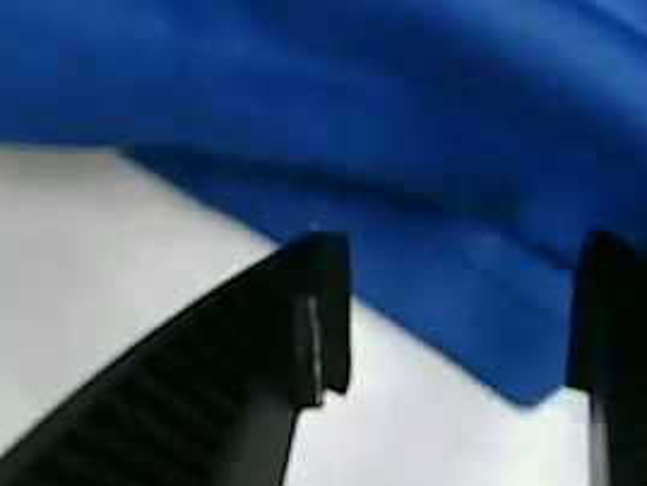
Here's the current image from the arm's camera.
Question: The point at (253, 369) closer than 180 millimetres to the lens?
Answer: yes

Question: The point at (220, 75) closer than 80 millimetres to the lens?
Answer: no

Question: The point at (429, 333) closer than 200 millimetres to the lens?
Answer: yes

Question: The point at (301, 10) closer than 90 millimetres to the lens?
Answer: no

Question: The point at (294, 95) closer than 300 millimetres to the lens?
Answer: yes

